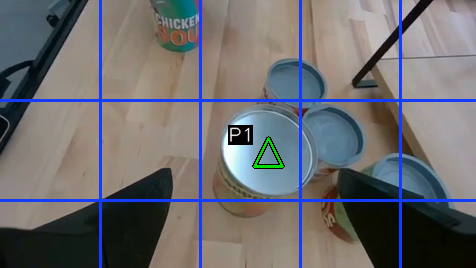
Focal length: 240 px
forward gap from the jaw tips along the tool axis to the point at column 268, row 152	5.5 centimeters
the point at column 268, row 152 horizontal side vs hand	right
